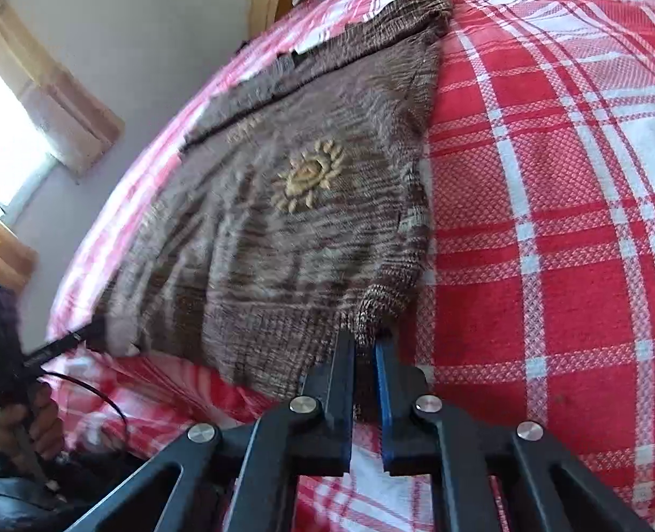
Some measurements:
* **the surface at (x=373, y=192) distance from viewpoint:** 15.6 cm
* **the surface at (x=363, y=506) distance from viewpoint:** 12.7 cm
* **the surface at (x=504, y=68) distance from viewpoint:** 14.9 cm
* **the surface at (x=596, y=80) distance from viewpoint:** 10.7 cm
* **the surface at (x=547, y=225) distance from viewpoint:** 10.2 cm
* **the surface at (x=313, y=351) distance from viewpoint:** 13.1 cm
